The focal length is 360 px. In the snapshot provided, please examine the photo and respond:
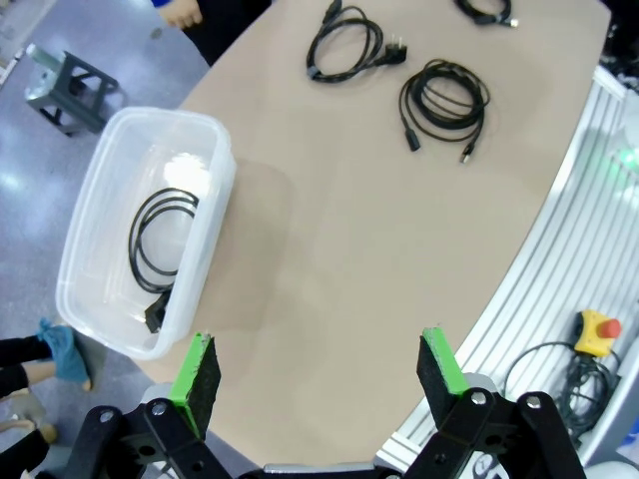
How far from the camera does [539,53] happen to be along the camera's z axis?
0.52 meters

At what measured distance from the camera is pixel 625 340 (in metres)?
0.57

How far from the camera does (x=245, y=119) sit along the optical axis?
56.3 cm

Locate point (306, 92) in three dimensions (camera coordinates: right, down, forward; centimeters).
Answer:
(-2.1, -25.2, 55.7)

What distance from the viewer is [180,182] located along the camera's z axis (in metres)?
0.55

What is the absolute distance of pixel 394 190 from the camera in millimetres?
521

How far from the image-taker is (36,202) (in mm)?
1645

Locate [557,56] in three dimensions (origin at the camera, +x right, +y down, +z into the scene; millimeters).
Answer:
(459, -364, 519)

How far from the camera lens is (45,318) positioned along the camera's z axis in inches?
55.33

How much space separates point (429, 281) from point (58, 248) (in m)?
1.89

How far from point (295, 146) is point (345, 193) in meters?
0.11

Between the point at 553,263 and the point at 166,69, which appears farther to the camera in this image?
the point at 166,69

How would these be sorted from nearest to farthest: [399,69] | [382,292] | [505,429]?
[505,429], [382,292], [399,69]

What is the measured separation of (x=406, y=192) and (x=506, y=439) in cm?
45.7

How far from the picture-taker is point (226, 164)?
458mm

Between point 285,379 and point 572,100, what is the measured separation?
0.69 metres

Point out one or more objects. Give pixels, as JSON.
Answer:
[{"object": "looped black cord", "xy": [155, 311]}]

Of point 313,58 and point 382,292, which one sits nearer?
point 382,292
